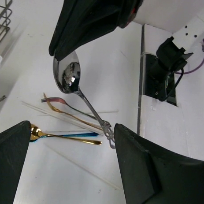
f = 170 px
sideways move to the gold spoon @ (37, 131) = left 98 millimetres
distance from camera to the gold spoon @ (37, 131) = 431 millimetres
lateral gap from the jaws to the blue fork @ (83, 134) = right 17 millimetres
forward fingertip travel left to the blue fork @ (83, 134) = 151 millimetres
